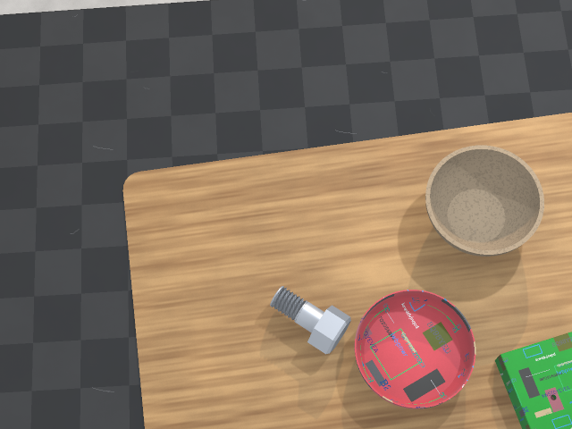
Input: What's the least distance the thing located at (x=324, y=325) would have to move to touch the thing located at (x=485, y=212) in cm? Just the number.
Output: 10
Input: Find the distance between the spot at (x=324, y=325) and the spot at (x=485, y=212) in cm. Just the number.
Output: 17
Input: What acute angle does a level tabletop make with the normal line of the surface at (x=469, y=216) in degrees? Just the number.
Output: 90
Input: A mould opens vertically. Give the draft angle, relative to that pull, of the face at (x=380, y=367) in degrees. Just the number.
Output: 90
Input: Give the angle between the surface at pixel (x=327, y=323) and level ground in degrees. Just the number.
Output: 0
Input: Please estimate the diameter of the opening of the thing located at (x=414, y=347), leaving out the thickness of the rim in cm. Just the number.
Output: 9
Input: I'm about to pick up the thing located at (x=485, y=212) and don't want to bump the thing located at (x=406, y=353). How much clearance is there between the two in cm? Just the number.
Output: 4
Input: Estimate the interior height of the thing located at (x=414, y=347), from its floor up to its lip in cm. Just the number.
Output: 2
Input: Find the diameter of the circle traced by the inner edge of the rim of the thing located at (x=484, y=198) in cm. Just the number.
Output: 9
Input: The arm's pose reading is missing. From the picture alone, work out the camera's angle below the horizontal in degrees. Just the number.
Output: 70
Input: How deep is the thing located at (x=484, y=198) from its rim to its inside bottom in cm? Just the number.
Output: 4
